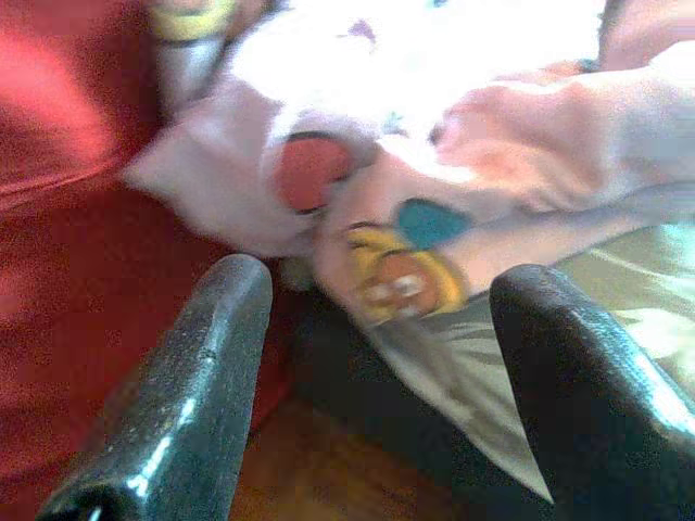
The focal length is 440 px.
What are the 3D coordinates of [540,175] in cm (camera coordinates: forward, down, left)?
(27.5, -5.4, -12.1)

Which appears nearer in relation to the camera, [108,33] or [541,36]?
[108,33]

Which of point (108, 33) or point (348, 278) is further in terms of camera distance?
point (348, 278)

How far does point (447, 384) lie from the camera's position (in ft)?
1.302

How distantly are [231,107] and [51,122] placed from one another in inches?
3.84

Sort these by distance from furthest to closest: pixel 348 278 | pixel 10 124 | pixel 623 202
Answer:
pixel 348 278 → pixel 623 202 → pixel 10 124

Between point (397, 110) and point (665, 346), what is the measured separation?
23.5 cm

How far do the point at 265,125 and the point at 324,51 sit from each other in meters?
0.064

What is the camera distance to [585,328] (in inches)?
2.71

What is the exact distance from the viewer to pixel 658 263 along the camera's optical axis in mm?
293

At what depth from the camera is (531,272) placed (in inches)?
3.58

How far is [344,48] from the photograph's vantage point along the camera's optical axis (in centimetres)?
29.2

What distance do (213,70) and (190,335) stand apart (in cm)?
24.6

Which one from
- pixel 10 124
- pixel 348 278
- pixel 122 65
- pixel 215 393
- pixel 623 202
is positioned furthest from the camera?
pixel 348 278

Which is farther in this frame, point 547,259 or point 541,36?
point 541,36

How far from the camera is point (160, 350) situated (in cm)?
6.6

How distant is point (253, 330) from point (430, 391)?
37.3 cm

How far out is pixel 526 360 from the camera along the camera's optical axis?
84mm

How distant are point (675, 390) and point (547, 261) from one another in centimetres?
24.8

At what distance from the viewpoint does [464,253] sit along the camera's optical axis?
0.960 feet

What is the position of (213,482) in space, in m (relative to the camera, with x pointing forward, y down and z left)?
(0.063, 0.032, 0.020)

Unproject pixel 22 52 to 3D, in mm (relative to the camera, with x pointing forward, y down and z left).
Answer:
(187, -89, 140)

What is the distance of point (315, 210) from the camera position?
323 mm
